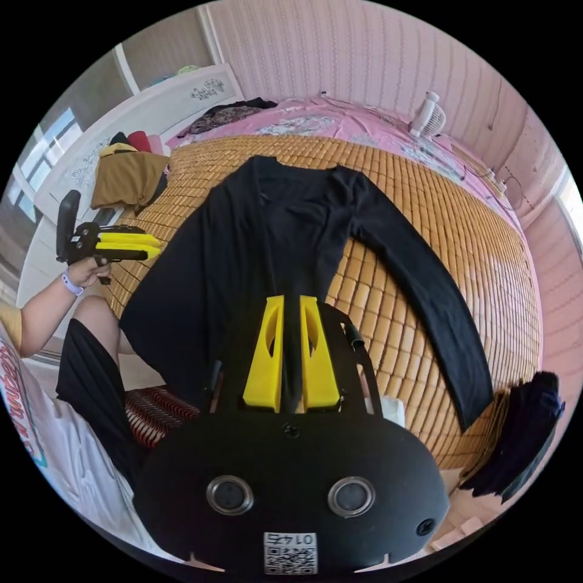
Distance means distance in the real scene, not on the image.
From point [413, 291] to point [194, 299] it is 35.7 centimeters.
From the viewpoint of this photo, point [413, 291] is 22.7 centimeters away.
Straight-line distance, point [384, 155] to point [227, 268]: 57.4 centimeters.
